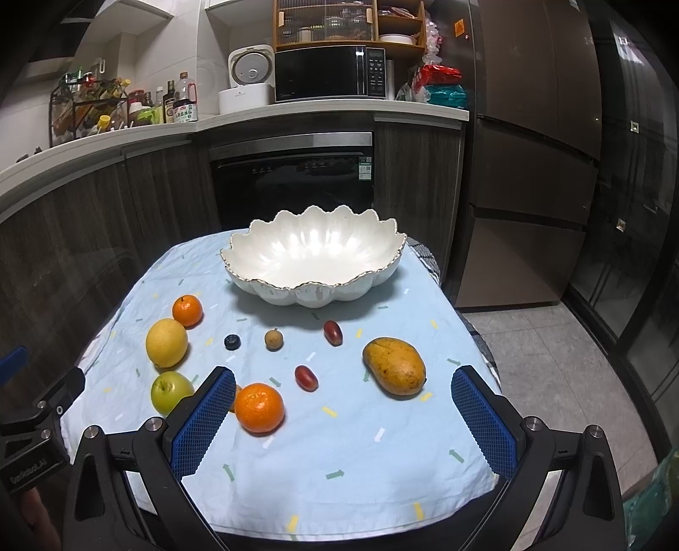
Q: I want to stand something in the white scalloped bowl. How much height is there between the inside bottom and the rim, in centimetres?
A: 6.2
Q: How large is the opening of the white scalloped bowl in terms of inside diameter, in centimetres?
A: 27.1
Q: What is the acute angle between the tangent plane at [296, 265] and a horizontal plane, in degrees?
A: 2
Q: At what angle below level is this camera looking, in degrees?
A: 31
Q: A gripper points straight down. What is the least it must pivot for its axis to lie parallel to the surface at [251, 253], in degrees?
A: 40
